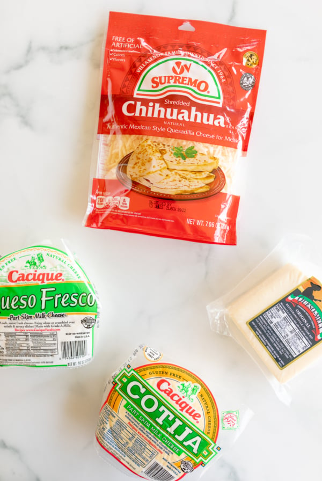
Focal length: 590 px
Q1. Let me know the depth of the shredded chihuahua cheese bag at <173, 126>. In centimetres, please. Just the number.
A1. 61.1

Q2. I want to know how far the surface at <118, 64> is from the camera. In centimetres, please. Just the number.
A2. 62.1

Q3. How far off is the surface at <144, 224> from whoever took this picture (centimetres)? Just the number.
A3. 62.4

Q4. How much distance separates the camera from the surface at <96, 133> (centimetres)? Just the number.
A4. 63.8

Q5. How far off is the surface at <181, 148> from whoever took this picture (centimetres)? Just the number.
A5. 61.2

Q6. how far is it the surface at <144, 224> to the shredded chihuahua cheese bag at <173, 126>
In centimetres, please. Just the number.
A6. 10.6

